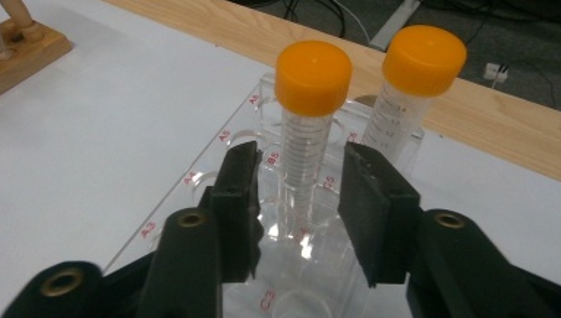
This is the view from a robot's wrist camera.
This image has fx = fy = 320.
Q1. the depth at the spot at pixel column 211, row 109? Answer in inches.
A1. Somewhere near 9.5 in.

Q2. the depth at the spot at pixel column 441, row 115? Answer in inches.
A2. Somewhere near 10.6 in.

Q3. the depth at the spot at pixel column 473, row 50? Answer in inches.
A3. Somewhere near 51.4 in.

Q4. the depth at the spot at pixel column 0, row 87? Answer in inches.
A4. Somewhere near 9.6 in.

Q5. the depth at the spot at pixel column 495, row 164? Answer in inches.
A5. Somewhere near 8.5 in.

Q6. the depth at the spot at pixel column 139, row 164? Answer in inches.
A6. Somewhere near 8.3 in.

